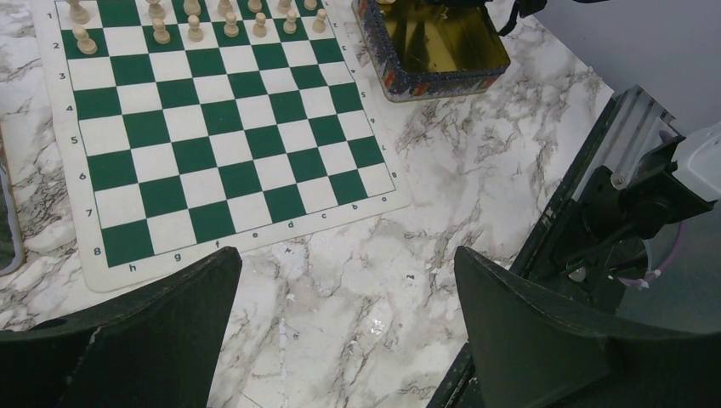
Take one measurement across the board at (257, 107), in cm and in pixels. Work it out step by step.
Physical size ~ 33.3 cm
Edge pixels: (59, 147), (368, 85)
Size in pixels = sqrt((368 - 59)**2 + (147 - 85)**2) = 315 px
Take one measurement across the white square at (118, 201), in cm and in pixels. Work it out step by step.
Physical size ~ 3.6 cm
Edge pixels: (116, 188), (123, 224)
Size in pixels = sqrt((123 - 116)**2 + (224 - 188)**2) = 37 px
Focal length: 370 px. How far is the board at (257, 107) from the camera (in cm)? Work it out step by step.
Distance from the camera = focal length * physical size / size in pixels = 370 * 33.3 / 315 = 39.1 cm
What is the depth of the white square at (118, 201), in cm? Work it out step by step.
Distance from the camera = focal length * physical size / size in pixels = 370 * 3.6 / 37 = 36.0 cm
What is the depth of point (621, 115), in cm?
61.9
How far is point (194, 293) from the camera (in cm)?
10.7
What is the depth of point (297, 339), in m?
0.353
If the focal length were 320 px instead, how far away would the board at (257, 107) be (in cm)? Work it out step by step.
Distance from the camera = focal length * physical size / size in pixels = 320 * 33.3 / 315 = 33.8 cm
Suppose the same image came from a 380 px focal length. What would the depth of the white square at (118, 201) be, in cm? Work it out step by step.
Distance from the camera = focal length * physical size / size in pixels = 380 * 3.6 / 37 = 37.0 cm
